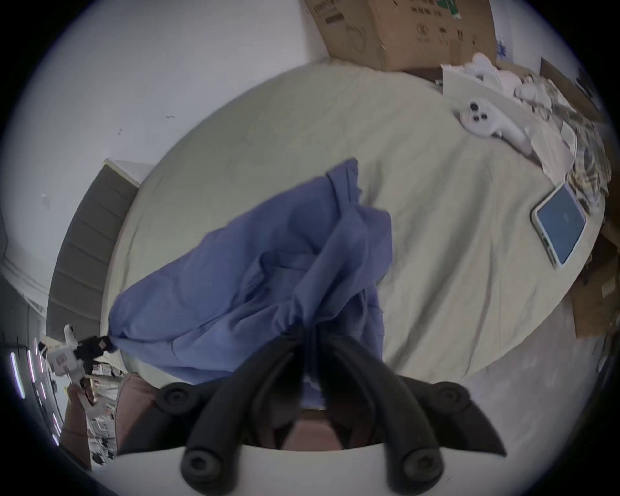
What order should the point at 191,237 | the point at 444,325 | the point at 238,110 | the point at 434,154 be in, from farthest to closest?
1. the point at 238,110
2. the point at 191,237
3. the point at 434,154
4. the point at 444,325

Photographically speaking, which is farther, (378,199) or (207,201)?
(207,201)

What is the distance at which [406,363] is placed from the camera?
11.4cm

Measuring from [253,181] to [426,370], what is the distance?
12.25 inches

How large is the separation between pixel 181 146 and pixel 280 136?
0.727m

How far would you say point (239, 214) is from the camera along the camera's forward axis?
24.0 cm

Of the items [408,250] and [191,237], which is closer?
[408,250]

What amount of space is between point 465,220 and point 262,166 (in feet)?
0.933

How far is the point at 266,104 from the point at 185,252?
0.466m

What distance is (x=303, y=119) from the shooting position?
29.9cm

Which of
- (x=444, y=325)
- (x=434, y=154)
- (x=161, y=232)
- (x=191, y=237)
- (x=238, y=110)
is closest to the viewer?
(x=444, y=325)

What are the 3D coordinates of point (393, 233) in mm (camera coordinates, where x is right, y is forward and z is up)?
(77, 158, 13)

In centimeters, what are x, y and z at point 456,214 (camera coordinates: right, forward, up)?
(14.4, 14.1, 3.3)

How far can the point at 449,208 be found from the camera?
5.74 inches

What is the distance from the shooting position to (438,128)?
0.189 m

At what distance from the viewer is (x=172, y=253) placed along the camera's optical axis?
27.7 centimetres

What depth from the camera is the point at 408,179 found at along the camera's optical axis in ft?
0.570

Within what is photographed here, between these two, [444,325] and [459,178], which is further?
[459,178]

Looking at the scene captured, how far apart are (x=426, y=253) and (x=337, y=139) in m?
0.204

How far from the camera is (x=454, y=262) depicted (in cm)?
12.8

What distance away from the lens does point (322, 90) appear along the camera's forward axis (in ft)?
1.140

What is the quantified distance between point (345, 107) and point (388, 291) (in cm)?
33.2

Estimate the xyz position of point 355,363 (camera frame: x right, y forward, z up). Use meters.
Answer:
(0.018, 0.063, -0.046)
